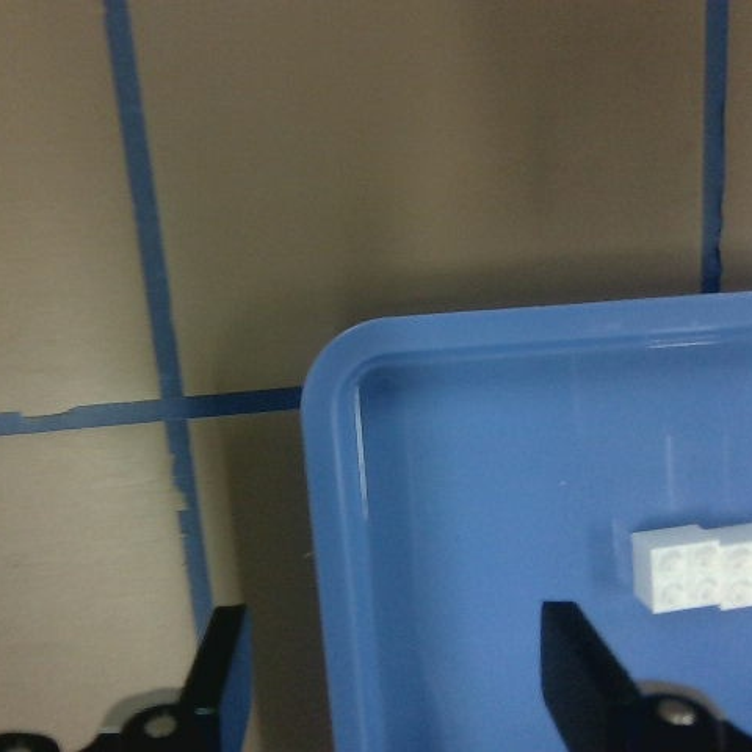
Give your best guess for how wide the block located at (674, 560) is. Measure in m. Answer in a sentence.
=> For the block located at (674, 560), the width is 0.036 m.
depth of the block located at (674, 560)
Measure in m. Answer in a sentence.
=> From the lens, the block located at (674, 560) is about 0.324 m away.
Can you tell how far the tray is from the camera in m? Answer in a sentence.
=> The distance between the lens and the tray is 0.329 m.
